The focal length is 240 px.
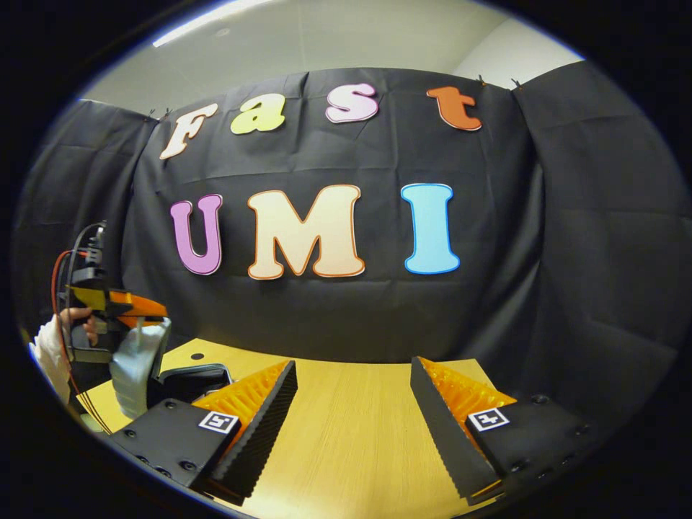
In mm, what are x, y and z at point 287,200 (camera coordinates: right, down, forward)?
(-197, -224, 726)

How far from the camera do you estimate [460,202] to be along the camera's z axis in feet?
2.141

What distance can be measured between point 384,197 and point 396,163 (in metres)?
0.147

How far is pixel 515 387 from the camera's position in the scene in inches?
25.10

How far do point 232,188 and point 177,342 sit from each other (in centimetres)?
86.1

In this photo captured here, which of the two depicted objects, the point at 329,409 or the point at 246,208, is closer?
the point at 329,409

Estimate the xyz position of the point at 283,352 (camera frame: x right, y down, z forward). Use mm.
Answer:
(-233, 385, 758)

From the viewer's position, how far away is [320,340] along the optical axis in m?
0.733

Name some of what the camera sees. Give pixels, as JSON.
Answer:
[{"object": "wooden table", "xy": [356, 440]}]

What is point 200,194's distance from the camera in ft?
2.442

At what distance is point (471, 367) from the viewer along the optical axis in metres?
0.606

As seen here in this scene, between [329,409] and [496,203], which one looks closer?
[329,409]

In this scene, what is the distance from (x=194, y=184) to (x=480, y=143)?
1120 millimetres

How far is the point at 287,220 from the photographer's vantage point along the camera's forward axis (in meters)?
0.720

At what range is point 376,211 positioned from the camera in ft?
2.284

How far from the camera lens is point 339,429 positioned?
0.404 m

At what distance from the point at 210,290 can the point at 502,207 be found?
109.4 cm

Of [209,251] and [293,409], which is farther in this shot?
[209,251]
